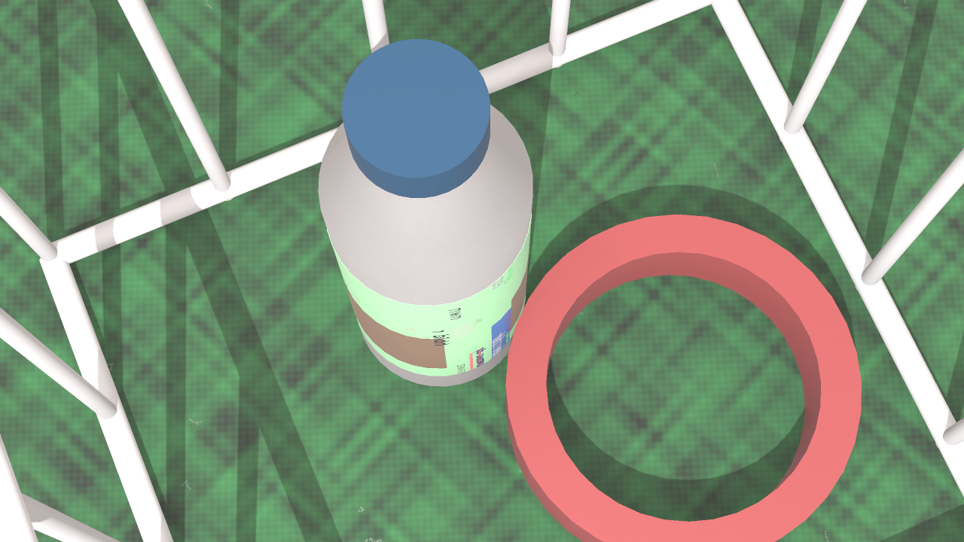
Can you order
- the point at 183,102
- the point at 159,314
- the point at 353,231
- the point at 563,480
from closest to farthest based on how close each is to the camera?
the point at 353,231
the point at 183,102
the point at 563,480
the point at 159,314

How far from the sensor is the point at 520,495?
1.519 ft

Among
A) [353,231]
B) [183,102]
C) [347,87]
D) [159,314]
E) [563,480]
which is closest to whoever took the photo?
[347,87]

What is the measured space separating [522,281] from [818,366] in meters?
0.09

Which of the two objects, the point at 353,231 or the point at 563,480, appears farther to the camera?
the point at 563,480

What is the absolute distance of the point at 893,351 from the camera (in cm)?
46.6

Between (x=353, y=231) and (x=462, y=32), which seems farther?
(x=462, y=32)

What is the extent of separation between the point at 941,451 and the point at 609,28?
0.521 ft

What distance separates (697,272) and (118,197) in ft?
0.57

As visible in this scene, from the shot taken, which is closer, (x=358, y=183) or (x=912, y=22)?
(x=358, y=183)

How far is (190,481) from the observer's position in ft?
1.52

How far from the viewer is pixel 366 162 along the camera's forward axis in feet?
1.07

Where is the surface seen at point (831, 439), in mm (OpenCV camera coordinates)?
(96, 46, 442)

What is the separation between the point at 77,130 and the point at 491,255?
0.607 feet

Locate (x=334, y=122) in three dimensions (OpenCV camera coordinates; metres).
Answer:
(-0.045, -0.046, 0.494)

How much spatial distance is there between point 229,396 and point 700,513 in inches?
5.52

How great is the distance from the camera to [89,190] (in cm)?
48.9

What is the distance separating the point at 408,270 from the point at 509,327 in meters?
0.09

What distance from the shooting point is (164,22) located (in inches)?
19.83

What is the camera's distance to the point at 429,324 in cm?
39.8

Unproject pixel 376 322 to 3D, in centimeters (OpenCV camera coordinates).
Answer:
(-2.7, 1.3, 41.5)

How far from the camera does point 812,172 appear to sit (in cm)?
47.9

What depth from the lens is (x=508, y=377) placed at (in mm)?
448
